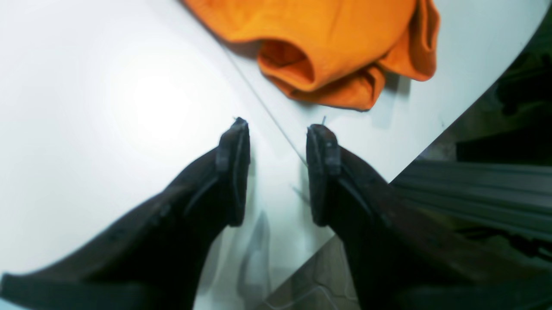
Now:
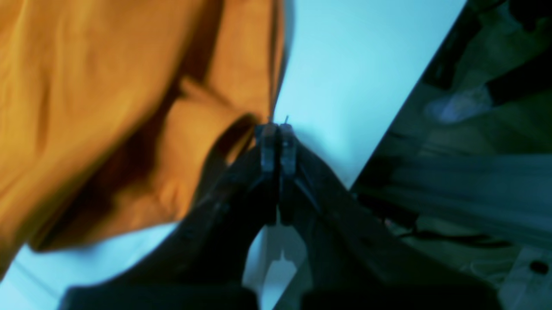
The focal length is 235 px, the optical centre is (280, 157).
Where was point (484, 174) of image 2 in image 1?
[480, 171]
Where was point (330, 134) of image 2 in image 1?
[439, 96]
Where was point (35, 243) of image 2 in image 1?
[280, 84]
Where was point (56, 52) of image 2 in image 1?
out of view
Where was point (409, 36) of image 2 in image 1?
[487, 62]
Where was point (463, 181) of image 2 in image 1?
[463, 175]
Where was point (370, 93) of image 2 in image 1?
[462, 83]
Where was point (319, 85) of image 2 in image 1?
[441, 67]
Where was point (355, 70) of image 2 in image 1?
[459, 67]
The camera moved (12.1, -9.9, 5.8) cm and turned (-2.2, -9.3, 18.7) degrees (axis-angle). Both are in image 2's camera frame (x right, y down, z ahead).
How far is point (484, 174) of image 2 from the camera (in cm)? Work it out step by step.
Same point in image 1: (480, 171)
Lens distortion: small
Corrected for the turn = (480, 171) rotated by (2.2, 9.3, -18.7) degrees = (548, 80)
Parallax in y = 80 - 174 = -94 px
Pixels from centre = 80 - 157 = -77 px
Depth = (focal length * move down - pixels from centre * move ahead) / parallax = (235 * (-9.9) - (-77) * 5.8) / (-94) = (-2326.5 - (-446.6)) / (-94) = -1879.9 / (-94) = 20.0 cm
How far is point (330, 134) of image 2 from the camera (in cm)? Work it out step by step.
Same point in image 1: (439, 96)
Lens distortion: small
Corrected for the turn = (439, 96) rotated by (2.2, 9.3, -18.7) degrees = (469, 16)
Parallax in x = 469 - 330 = 139 px
Pixels from centre = 469 - 280 = 189 px
Depth = (focal length * move right - pixels from centre * move ahead) / parallax = (235 * 12.1 - 189 * 5.8) / 139 = (2843.5 - 1096.2) / 139 = 1747.3 / 139 = 12.6 cm
